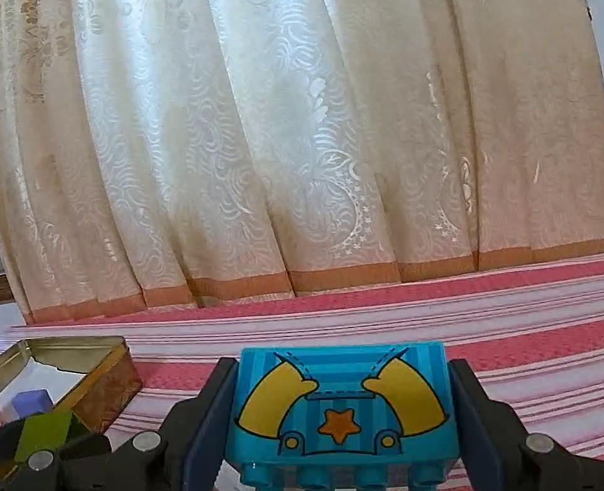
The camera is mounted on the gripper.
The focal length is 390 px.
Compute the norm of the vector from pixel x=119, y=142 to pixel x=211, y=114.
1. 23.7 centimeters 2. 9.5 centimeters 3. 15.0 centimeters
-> 3
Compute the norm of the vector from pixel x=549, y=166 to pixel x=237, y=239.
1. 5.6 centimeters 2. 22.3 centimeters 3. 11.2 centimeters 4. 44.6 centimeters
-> 4
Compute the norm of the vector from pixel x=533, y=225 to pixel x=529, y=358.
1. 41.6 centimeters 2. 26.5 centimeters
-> 2
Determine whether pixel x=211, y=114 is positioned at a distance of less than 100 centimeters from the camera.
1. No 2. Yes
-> 2
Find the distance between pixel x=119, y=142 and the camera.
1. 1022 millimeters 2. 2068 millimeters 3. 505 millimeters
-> 3
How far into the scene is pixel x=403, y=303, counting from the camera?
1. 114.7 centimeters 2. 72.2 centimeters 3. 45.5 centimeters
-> 3
